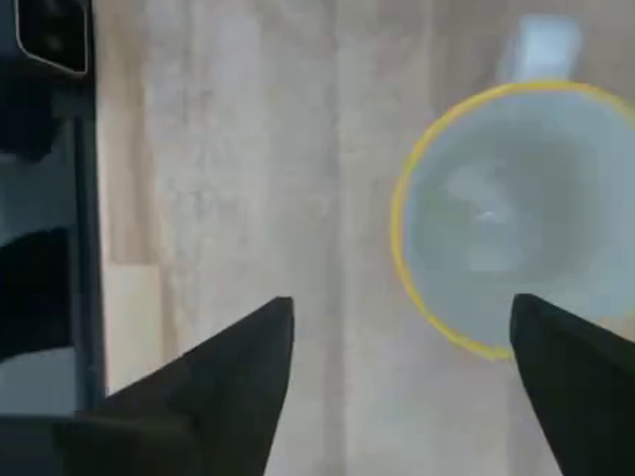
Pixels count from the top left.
(1) point <624, 405> vs point <286, 13>, which is further away
Solution: Point <286, 13> is farther.
(2) Distance between point <286, 13> and point <302, 365> please
Solution: About 19.8 cm, straight-line.
(3) How far is point <177, 308> from me, looking through this camera?
Solution: Around 28.0 cm.
(4) How far does the camera sit from point <186, 357>?
Solution: I'd estimate 7.5 cm.
(5) If I'm looking through this camera, how far away is point <158, 238>?
Solution: Maybe 28.1 cm.
(6) Give me the depth of point <219, 222>.
Solution: Maybe 27.5 cm.
